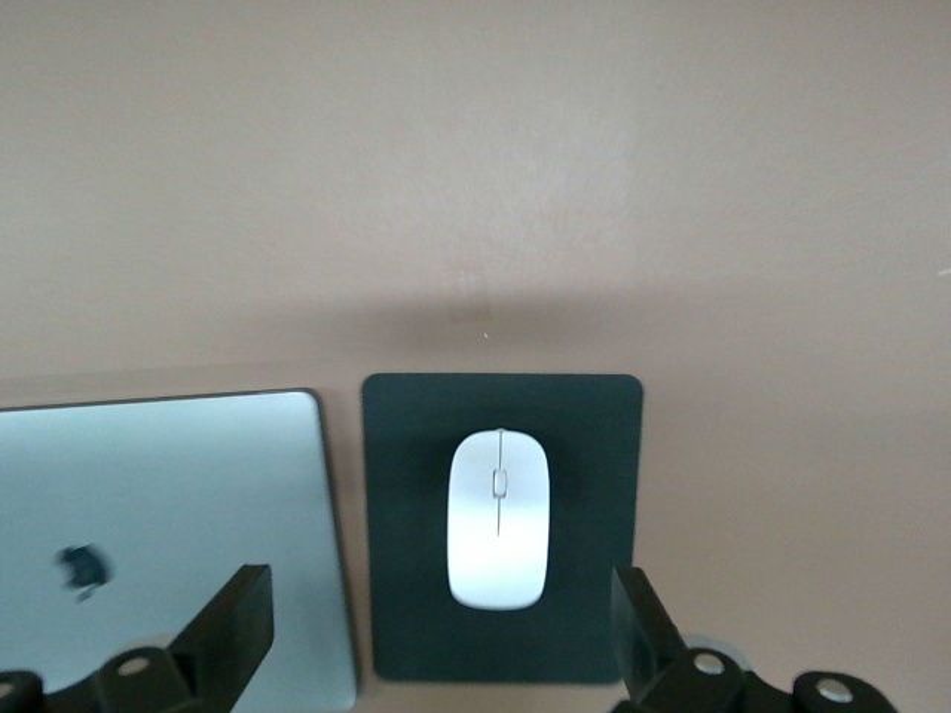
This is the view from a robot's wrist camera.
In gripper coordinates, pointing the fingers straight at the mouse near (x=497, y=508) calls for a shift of 2.0 cm to the right and 3.5 cm down.
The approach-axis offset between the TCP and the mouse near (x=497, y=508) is 16.2 cm.
